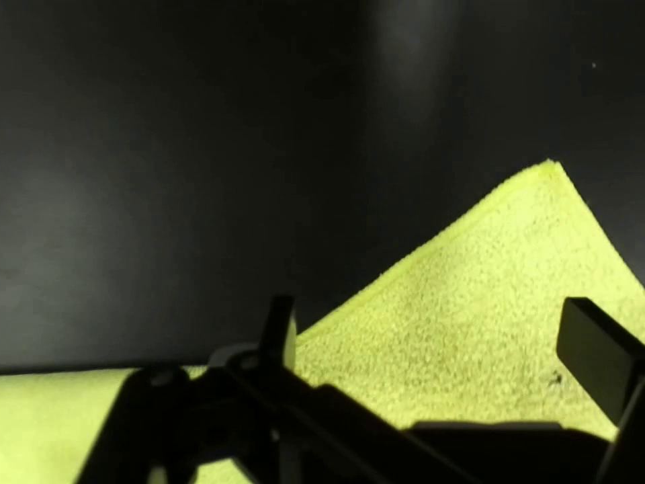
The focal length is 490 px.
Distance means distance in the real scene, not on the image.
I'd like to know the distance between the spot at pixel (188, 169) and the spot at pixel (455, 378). 15.2 centimeters
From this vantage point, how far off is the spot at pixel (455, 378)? 21.2 centimeters
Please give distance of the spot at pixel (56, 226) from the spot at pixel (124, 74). 7.7 centimeters
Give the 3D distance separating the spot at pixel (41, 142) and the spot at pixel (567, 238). 24.2 centimeters
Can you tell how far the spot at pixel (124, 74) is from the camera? 23.0 centimeters
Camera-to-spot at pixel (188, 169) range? 22.8 centimeters
